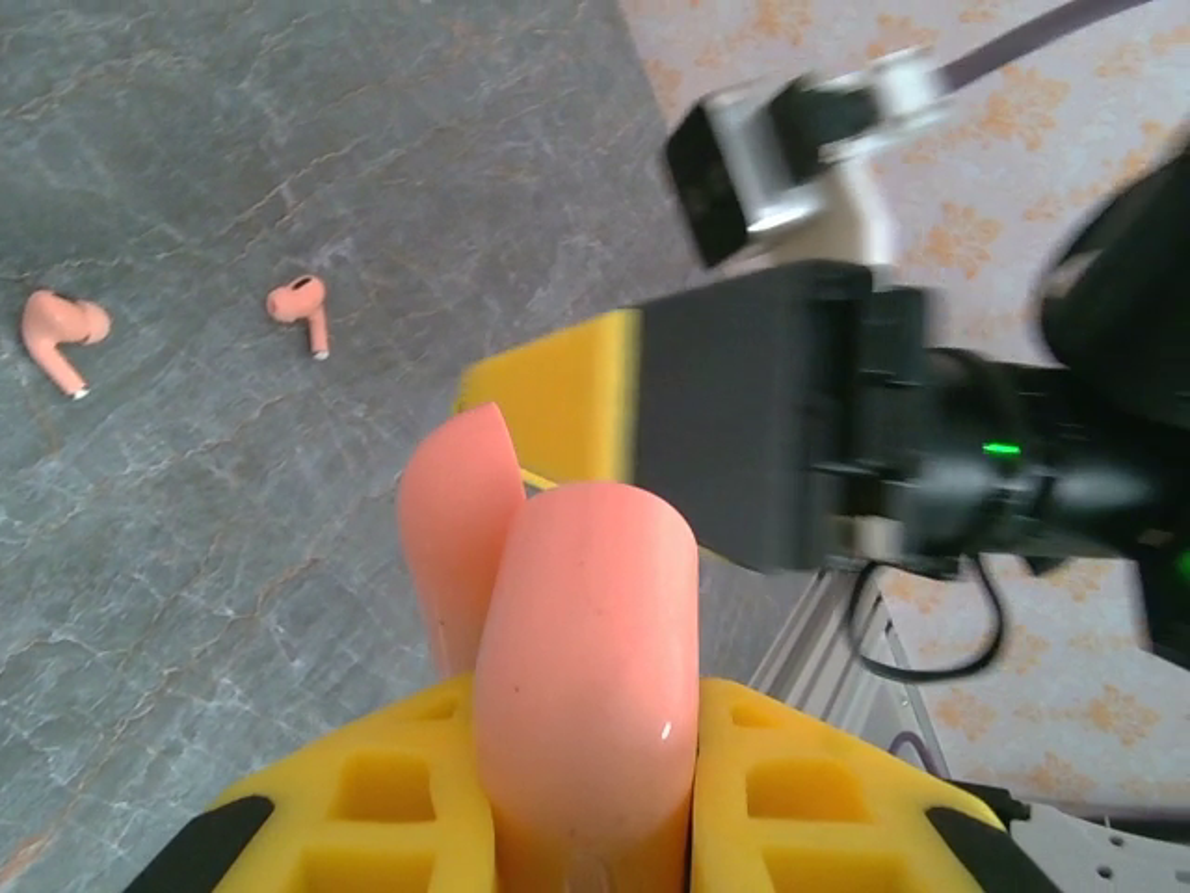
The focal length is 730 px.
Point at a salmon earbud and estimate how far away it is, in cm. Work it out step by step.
Position in the image: (56, 320)
Edge pixels: (48, 374), (73, 300)
Span in pixels = √((73 - 48)² + (374 - 300)²) = 78 px
True span ≈ 2.4 cm
Distance from the camera = focal length × true span / span in pixels = 730 × 2.4 / 78 = 22.5 cm
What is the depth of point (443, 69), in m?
0.392
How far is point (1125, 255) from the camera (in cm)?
17.0
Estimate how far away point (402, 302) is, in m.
0.337
